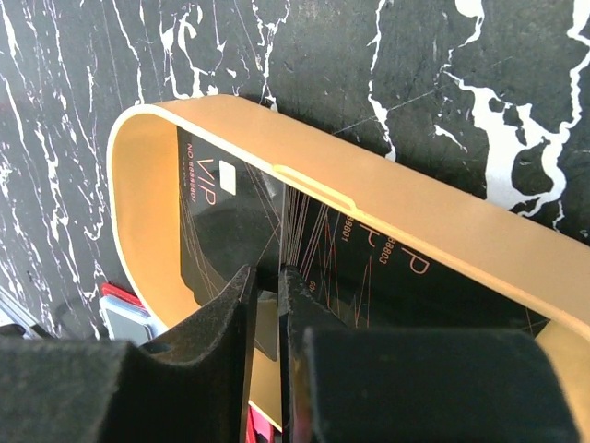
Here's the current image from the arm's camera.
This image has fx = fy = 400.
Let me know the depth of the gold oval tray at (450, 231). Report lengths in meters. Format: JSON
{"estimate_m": 0.092}
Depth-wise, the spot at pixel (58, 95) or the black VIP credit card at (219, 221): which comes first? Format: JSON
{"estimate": "black VIP credit card at (219, 221)"}
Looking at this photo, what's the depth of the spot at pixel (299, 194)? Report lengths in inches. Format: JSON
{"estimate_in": 5.6}
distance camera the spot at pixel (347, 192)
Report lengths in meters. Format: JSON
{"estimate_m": 0.098}
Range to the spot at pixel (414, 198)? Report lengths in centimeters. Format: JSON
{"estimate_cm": 10.3}
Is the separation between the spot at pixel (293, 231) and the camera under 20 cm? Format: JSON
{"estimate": true}
